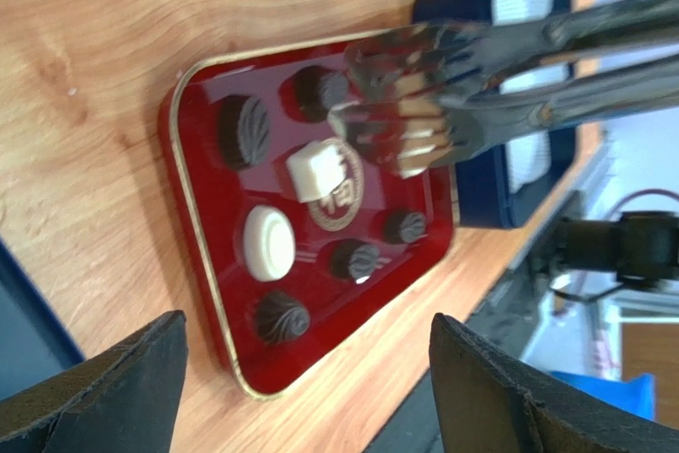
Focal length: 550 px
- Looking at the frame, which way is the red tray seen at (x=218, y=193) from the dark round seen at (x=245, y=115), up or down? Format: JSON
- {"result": "down"}
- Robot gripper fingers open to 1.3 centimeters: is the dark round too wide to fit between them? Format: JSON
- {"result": true}
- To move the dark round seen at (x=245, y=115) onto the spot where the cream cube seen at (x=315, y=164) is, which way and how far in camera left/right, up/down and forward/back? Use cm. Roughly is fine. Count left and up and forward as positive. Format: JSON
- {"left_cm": -3, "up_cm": -2, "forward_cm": 4}
